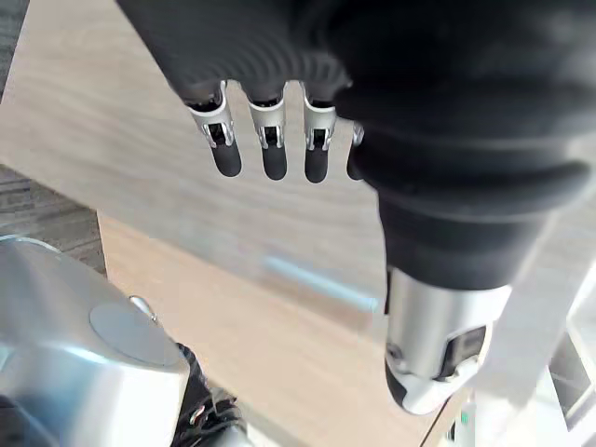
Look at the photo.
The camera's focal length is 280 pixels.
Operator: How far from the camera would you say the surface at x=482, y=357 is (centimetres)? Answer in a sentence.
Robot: In camera coordinates, the surface at x=482, y=357 has a depth of 7.1 centimetres.
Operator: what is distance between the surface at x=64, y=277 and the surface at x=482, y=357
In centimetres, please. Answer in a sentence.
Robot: As the crow flies, the surface at x=64, y=277 to the surface at x=482, y=357 is 22.0 centimetres.
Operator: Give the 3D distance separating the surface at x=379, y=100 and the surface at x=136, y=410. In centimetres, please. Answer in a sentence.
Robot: The Euclidean distance from the surface at x=379, y=100 to the surface at x=136, y=410 measures 19.4 centimetres.
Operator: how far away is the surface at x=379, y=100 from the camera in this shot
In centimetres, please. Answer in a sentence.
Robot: The z-distance from the camera to the surface at x=379, y=100 is 4.9 centimetres.
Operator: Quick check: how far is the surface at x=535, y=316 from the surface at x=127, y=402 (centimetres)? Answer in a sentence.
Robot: Going straight from the surface at x=535, y=316 to the surface at x=127, y=402 covers 37.8 centimetres.
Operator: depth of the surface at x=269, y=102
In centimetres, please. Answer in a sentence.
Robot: From the viewpoint of this photo, the surface at x=269, y=102 is 12.4 centimetres away.
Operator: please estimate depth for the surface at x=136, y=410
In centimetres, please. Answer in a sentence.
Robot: The estimated depth of the surface at x=136, y=410 from the camera is 15.6 centimetres.
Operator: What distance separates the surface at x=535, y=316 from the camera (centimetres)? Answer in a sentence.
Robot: The photo places the surface at x=535, y=316 at a depth of 30.8 centimetres.
